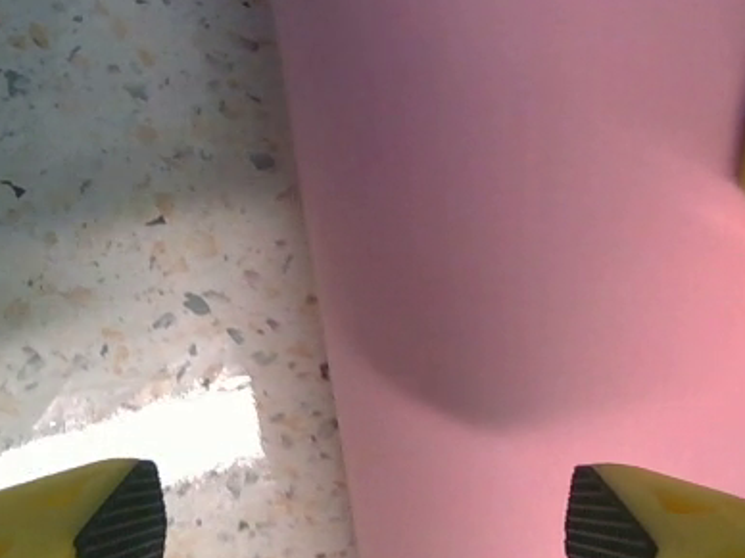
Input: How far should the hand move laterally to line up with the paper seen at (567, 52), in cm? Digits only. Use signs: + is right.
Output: +2.3
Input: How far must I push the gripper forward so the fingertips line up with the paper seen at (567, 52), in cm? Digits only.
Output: 2.0
